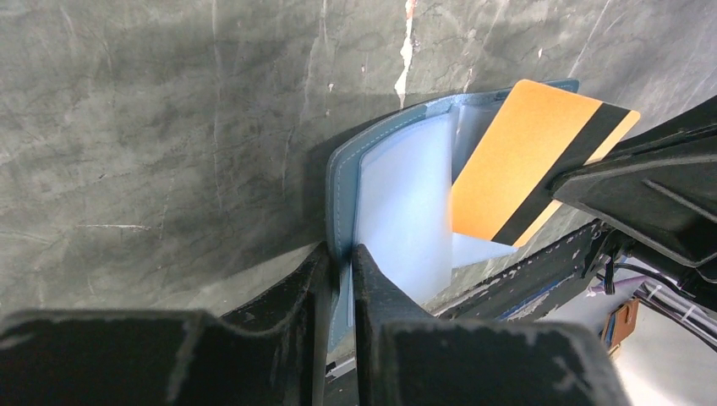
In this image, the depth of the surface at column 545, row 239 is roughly 0.300 metres.
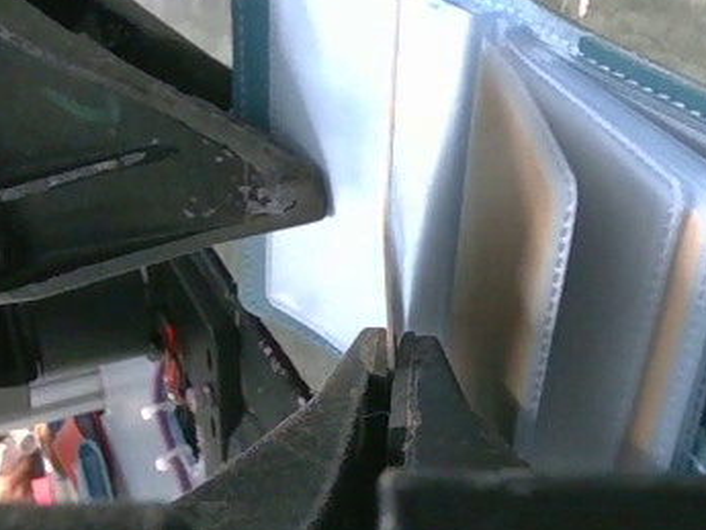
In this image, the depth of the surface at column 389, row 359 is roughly 0.134 metres.
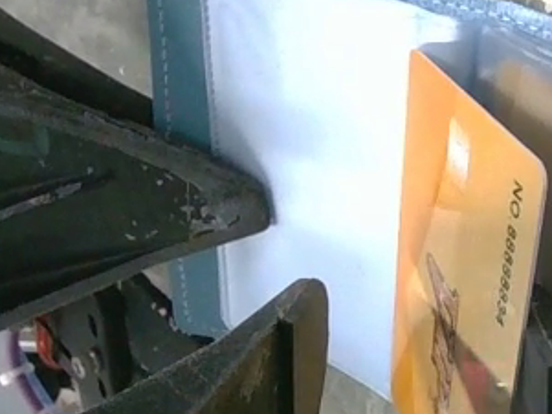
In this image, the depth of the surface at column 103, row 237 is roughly 0.192 metres.
